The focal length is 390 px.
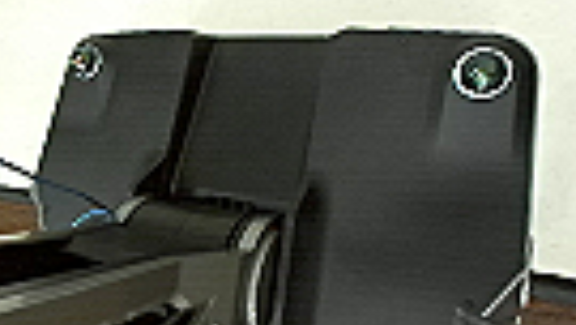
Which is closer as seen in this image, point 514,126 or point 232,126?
point 514,126

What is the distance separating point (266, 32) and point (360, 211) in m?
0.520

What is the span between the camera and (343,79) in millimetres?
450

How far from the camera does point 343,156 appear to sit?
1.420 ft

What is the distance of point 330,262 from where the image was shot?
414 millimetres

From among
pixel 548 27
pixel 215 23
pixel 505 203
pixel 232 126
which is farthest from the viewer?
pixel 215 23

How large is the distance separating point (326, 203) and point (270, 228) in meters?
0.077

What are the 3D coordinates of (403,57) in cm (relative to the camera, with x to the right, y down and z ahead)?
(13.0, -11.9, 43.5)

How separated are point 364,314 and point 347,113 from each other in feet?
0.709

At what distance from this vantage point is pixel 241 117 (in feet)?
1.717

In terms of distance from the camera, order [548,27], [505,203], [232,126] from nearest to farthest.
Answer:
[505,203]
[232,126]
[548,27]

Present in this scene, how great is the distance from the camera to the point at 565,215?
24.02 inches

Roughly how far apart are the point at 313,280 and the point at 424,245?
0.120m

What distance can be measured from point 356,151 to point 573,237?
0.424 m

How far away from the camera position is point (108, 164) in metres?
0.536

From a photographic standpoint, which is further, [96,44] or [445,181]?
[96,44]

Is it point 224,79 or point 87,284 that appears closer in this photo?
point 87,284

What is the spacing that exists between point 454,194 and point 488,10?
17.67 inches

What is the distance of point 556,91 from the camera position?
2.071ft

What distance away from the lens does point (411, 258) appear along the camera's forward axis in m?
0.401

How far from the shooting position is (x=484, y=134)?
40.0 cm

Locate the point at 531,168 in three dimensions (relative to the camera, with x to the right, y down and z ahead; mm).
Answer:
(239, 6, 383)

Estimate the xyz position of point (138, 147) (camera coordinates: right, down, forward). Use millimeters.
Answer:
(-205, -21, 524)
